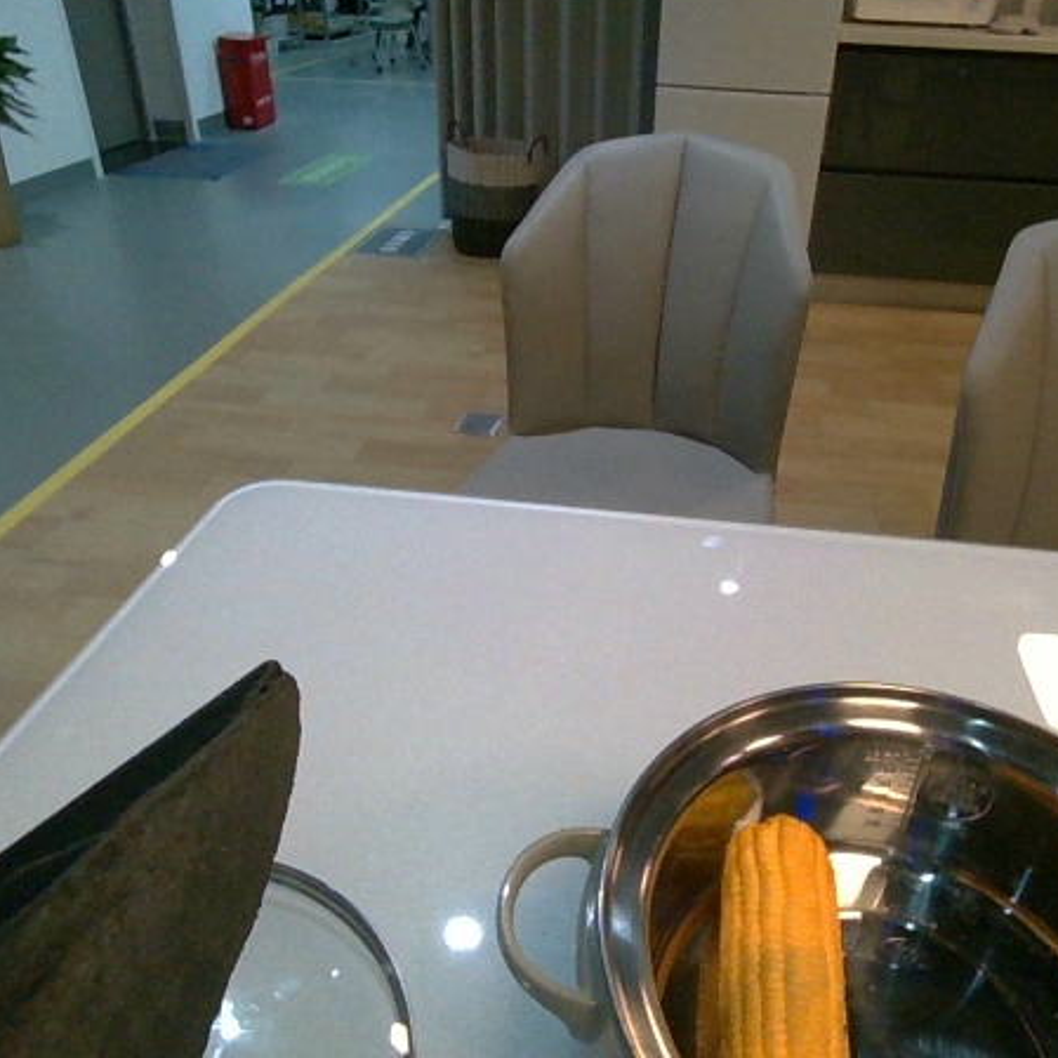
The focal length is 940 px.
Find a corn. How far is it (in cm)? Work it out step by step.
Location: (781, 939)
Opposite edges: (722, 936), (840, 936)
Span in the image = 840 - 722 = 118 px
True span ≈ 4.3 cm
Depth = focal length * true span / span in the image = 940 * 4.3 / 118 = 34.3 cm
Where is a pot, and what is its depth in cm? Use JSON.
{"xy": [623, 835], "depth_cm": 34.8}
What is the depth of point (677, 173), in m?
1.428
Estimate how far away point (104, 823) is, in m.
0.073
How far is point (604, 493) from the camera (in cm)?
144.4
